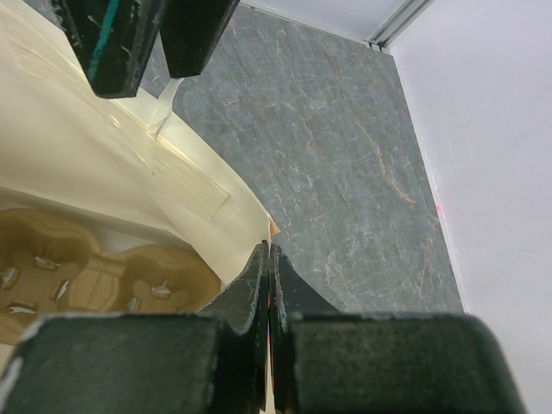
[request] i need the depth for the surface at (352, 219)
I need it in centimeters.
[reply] 52.3cm.
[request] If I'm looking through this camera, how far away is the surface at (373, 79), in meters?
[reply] 0.668m.
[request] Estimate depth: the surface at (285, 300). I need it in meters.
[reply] 0.087m.
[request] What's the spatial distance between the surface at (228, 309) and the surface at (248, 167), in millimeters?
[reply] 393mm.
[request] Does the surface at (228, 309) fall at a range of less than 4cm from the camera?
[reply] Nope.
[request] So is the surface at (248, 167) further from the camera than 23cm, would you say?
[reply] Yep.
